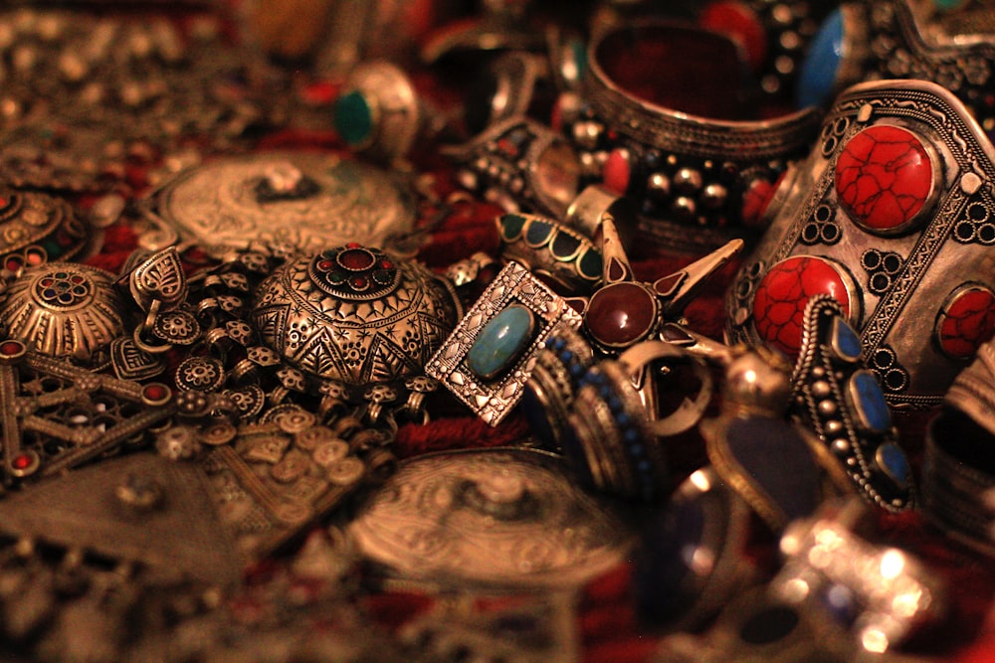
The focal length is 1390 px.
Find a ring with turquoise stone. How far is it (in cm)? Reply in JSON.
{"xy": [849, 407], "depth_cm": 28.4}
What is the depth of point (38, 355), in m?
0.304
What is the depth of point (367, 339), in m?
0.312
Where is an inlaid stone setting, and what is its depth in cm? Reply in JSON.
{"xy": [885, 179], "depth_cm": 30.2}
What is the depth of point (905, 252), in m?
0.304
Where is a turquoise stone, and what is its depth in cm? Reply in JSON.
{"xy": [821, 64], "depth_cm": 37.7}
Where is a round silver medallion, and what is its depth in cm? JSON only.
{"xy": [490, 523], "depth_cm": 27.5}
